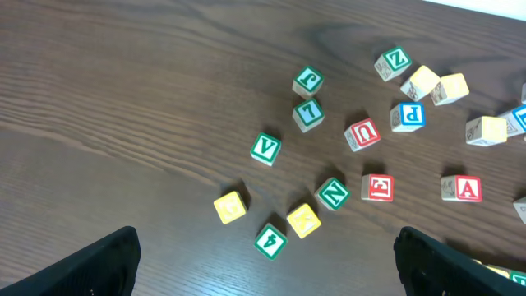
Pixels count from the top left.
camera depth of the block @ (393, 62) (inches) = 14
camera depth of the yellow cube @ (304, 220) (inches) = 12
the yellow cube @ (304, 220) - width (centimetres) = 3
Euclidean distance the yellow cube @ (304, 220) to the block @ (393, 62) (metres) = 0.24
